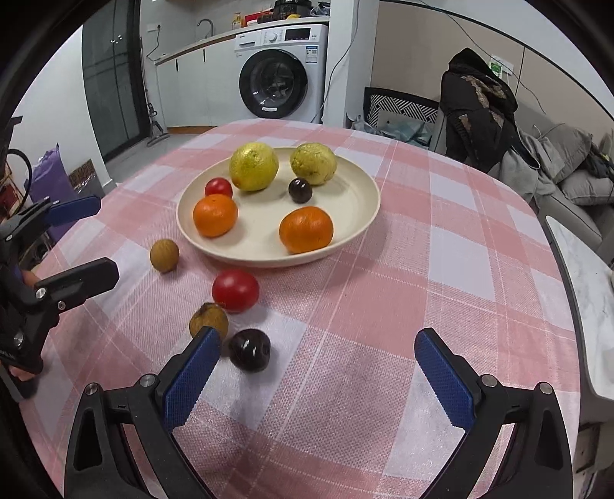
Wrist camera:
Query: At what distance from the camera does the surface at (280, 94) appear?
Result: 117.1 cm
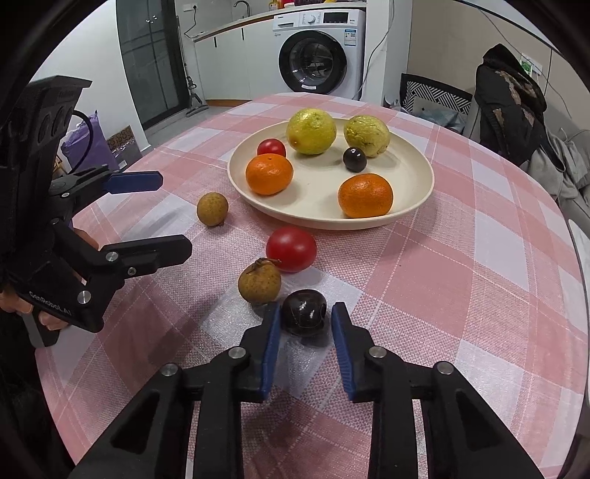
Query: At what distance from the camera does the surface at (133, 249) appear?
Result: 9.2 cm
